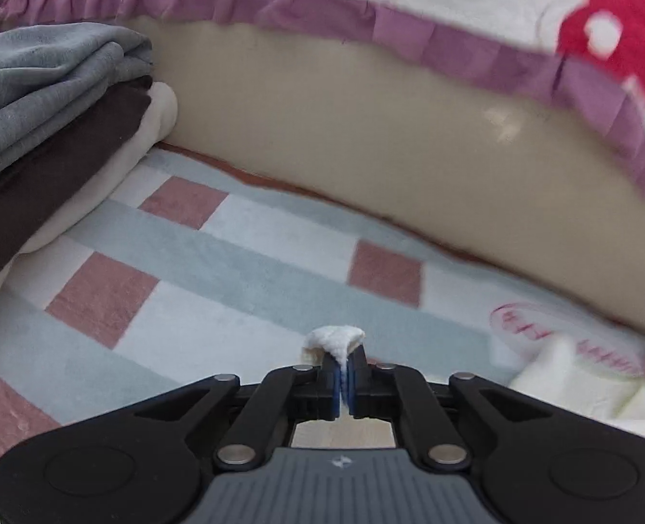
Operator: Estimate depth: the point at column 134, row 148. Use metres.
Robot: 0.301 metres.
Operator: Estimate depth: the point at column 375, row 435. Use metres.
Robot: 0.207 metres.
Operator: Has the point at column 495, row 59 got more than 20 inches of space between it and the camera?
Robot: No.
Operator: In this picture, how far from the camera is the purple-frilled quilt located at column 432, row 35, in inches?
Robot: 9.9 inches.
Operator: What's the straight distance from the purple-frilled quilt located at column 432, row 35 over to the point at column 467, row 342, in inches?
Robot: 10.6 inches.
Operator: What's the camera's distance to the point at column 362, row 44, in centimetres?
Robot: 27.6 centimetres.
